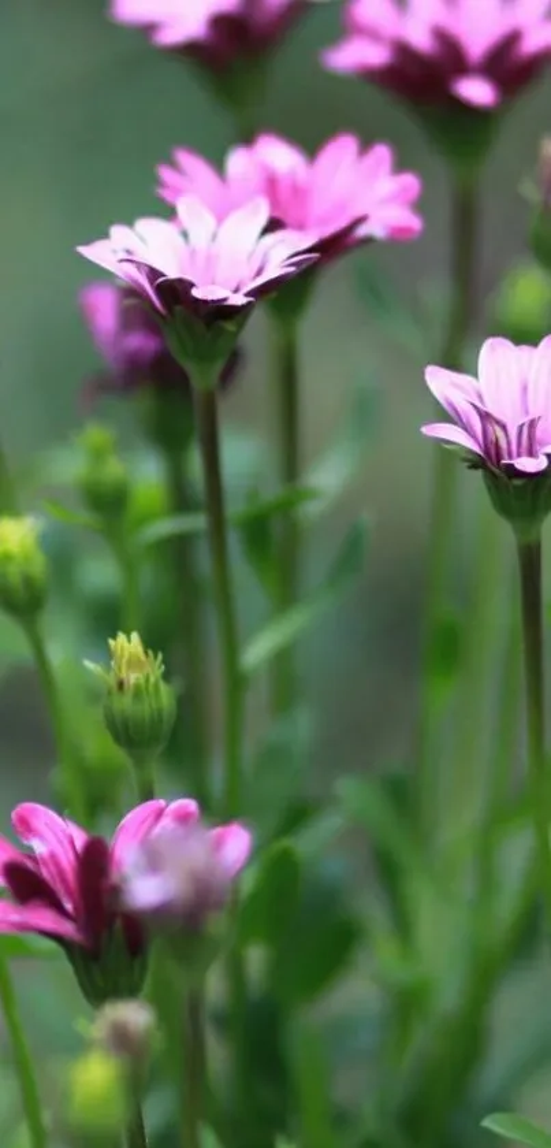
From one end to the other, the green stem @ <445, 490> is roughly 13.5 cm.
As the crow flies, the green leaf @ <309, 606> to the green stem @ <445, 490> is 6.2 cm.
The real-world width of the green stem @ <445, 490> is close to 0.5 cm.
